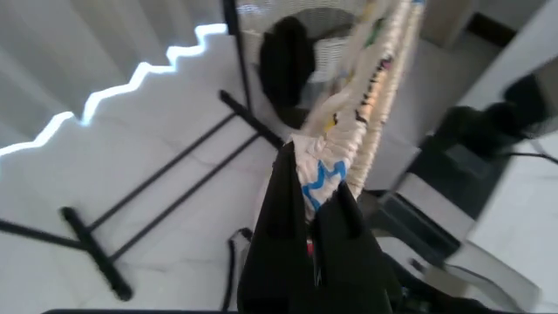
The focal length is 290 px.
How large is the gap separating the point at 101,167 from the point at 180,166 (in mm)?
307

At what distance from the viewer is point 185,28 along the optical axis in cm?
129.0

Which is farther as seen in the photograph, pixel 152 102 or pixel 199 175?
pixel 152 102

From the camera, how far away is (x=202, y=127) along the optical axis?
1.172m

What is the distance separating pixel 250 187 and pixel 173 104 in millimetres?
524

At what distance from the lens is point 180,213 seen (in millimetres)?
1005

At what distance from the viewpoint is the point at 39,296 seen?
0.878m

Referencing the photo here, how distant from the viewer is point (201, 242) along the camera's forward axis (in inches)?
37.67

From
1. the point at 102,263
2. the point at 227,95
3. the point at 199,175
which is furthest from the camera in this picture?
the point at 227,95

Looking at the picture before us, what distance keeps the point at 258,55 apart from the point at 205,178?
50.8cm

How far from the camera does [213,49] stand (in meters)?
1.379

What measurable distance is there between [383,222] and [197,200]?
0.709 m

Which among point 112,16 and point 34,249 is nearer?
point 34,249

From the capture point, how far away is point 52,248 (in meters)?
0.946

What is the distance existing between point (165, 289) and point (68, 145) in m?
0.716

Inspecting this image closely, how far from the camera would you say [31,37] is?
939mm

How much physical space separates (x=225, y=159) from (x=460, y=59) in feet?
4.000

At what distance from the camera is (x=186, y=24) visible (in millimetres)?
1278

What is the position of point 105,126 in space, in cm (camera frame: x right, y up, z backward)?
(-71.9, 13.2, -116.9)

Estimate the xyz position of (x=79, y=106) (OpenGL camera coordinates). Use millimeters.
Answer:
(-827, 216, -1164)

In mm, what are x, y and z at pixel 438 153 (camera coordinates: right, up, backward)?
(311, 9, -544)

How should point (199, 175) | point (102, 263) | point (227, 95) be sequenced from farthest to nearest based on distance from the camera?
point (227, 95)
point (199, 175)
point (102, 263)
